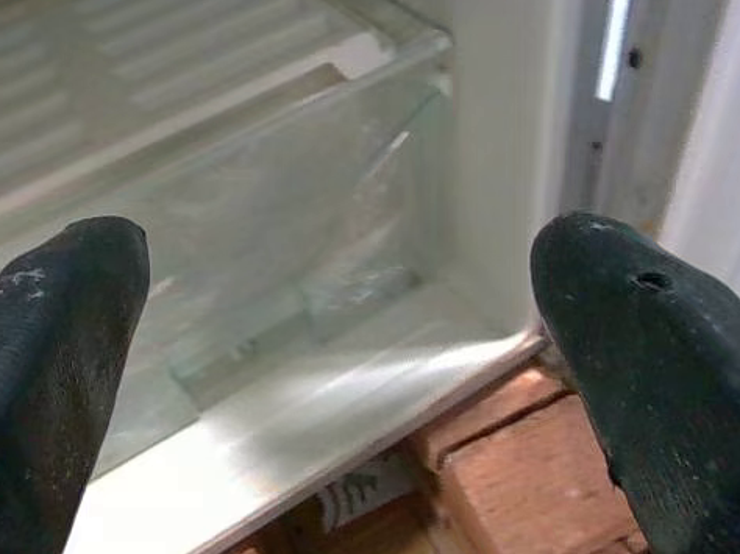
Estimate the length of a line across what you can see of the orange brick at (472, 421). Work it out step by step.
Physical size ≈ 12.1 cm
Edge pixels: (417, 456), (549, 375)
Size in the image = √((549 - 417)² + (456 - 375)²) = 155 px
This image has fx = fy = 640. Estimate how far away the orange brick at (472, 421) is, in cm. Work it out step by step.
Depth = focal length × physical size / size in the image = 640 × 12.1 / 155 = 50.0 cm
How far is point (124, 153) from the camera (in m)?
0.309
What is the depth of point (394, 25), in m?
0.352
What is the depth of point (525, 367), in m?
0.497
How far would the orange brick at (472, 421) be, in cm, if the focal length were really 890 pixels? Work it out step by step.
Depth = focal length × physical size / size in the image = 890 × 12.1 / 155 = 69.5 cm
